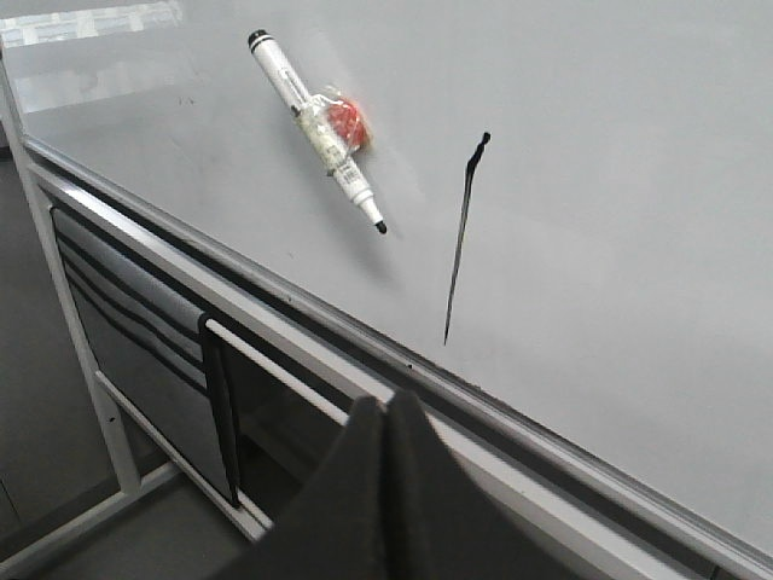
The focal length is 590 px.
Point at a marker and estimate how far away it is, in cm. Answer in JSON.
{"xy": [307, 105], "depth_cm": 33.0}
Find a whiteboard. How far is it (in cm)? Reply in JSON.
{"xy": [612, 307], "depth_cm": 26.4}
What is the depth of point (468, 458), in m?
0.372
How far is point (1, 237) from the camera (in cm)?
92.8
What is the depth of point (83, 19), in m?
0.536
